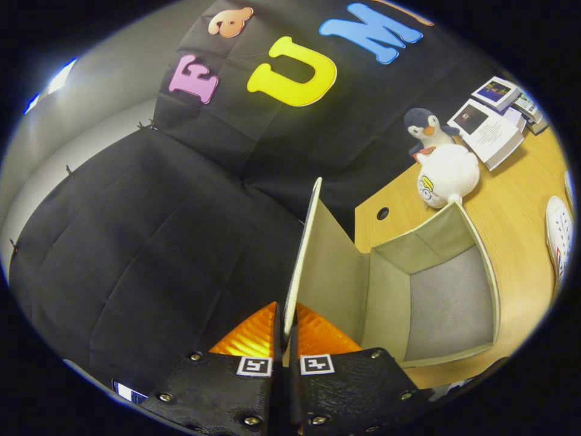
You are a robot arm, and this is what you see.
What's the range from the camera to the spot at (163, 234)? Answer in a sentence. It's roughly 65.0 cm from the lens.
What's the range from the camera to the round white plush at (448, 175)? Answer in a sentence. It's roughly 34.1 cm from the lens.
What's the range from the camera to the spot at (190, 209)? Answer in a sentence. It's roughly 76.6 cm from the lens.
What's the range from the camera to the penguin plush at (427, 130)? Answer in a sentence. It's roughly 38.0 cm from the lens.
What's the range from the camera to the spot at (265, 333)? Answer in a sentence. It's roughly 9.5 cm from the lens.
What's the range from the camera to the spot at (377, 154)? Answer in a sentence. It's roughly 71.3 cm from the lens.
Need to know the nearer one: the spot at (270, 165) or the spot at (258, 92). Tell me briefly. Should be the spot at (258, 92).
What distance separates the round white plush at (448, 175) from the penguin plush at (427, 130)? Tell me briefly. Around 15.7 cm.
